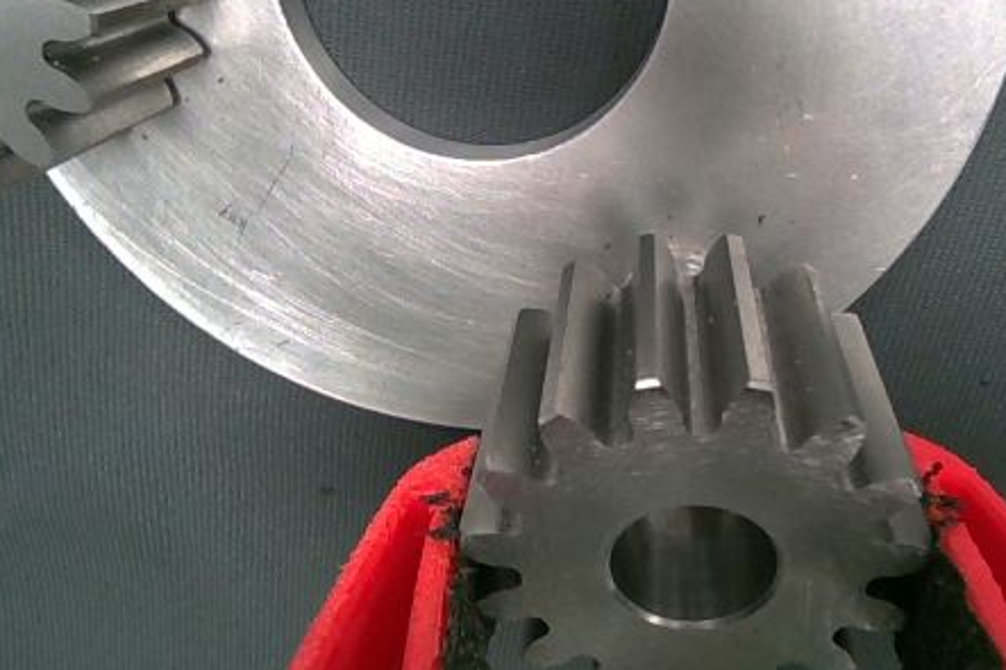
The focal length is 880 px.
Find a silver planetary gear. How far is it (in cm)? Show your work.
Pixel: (693, 487)
Edge pixels: (475, 558), (889, 402)
Apparent size = √((889 − 475)² + (558 − 402)²) = 442 px
True size ≈ 4.0 cm
Depth = focal length × true size ÷ apparent size = 880 × 4.0 ÷ 442 = 8.0 cm
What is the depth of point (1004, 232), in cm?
12.5
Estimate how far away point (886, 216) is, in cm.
12.0
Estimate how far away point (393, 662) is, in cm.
7.4
